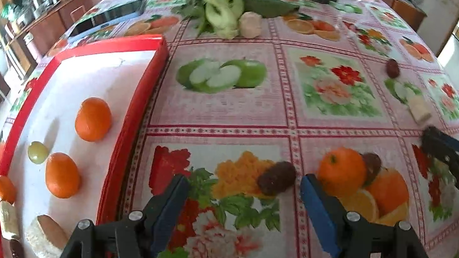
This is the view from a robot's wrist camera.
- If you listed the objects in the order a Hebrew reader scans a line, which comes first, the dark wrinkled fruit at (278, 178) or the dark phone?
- The dark wrinkled fruit
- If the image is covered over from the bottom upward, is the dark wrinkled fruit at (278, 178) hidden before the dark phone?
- Yes
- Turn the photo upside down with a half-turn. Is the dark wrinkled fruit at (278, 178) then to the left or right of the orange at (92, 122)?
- Left
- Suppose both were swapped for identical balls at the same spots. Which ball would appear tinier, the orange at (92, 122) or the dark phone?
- The dark phone
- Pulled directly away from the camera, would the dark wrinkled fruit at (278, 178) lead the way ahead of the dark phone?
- No
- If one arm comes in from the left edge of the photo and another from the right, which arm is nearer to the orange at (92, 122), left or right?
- Left
